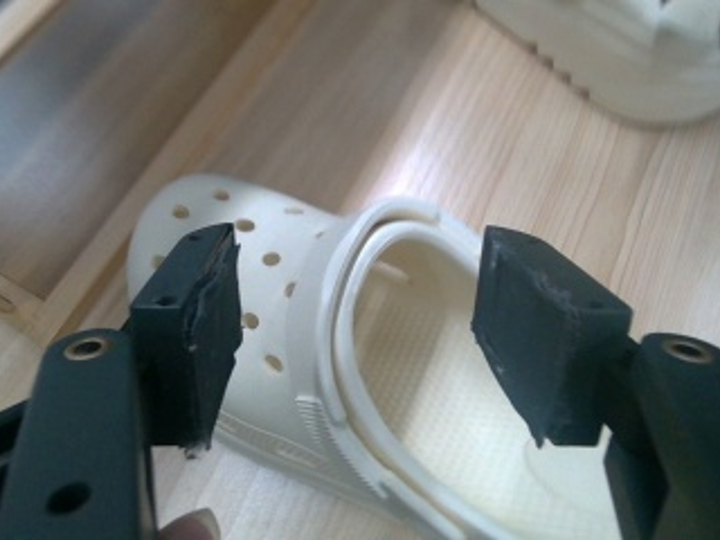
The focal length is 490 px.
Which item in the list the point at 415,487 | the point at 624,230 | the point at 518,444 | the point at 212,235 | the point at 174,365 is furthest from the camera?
the point at 624,230

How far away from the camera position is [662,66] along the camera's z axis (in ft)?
0.811

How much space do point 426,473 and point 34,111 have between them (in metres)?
0.356

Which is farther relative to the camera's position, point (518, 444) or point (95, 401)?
point (518, 444)

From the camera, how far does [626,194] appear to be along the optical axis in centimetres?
26.0

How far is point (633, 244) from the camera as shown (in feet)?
0.815

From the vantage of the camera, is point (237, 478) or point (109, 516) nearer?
point (109, 516)

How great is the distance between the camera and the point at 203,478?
217 millimetres

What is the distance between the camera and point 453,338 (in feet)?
0.773

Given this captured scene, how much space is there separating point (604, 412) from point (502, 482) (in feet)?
0.470

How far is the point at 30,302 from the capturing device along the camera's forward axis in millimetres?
261

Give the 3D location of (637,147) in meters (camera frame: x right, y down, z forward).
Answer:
(0.150, -0.066, 0.272)

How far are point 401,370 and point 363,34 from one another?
231 mm

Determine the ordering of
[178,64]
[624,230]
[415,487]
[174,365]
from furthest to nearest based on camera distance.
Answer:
[178,64] > [624,230] > [415,487] > [174,365]

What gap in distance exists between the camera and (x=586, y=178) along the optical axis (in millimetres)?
267

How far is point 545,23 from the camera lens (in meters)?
0.288

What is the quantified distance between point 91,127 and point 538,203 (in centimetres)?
28.8

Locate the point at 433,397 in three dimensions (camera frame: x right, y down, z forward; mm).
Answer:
(33, 58, 225)

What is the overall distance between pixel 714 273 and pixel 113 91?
37.4cm

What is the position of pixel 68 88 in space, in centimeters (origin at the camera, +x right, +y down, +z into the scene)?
(-21.0, -13.1, 33.5)

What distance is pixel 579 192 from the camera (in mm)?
263

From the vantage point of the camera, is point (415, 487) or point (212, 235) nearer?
point (212, 235)
